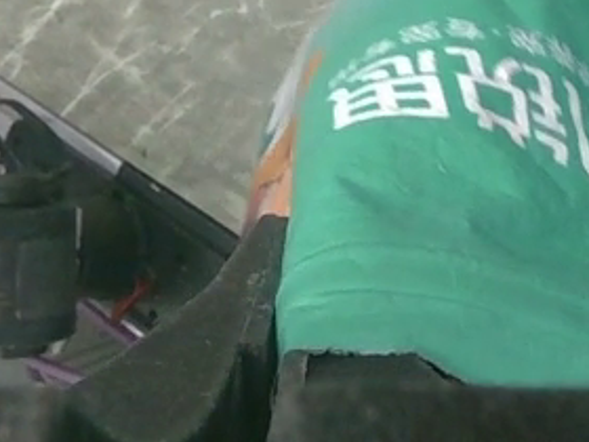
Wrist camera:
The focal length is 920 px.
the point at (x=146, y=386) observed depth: 0.08m.
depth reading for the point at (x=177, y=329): 0.10m.
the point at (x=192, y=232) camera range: 0.55m.
